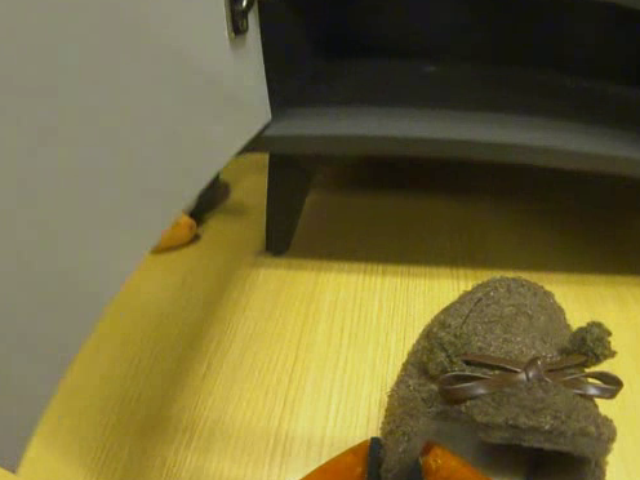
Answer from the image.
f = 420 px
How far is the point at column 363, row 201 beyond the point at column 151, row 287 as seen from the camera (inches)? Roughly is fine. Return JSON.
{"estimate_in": 2}

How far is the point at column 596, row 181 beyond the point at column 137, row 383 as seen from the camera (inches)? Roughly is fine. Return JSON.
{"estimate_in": 4}

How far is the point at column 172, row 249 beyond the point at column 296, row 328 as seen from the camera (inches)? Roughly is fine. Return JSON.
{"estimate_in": 3}

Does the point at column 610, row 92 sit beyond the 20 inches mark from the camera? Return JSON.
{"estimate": false}

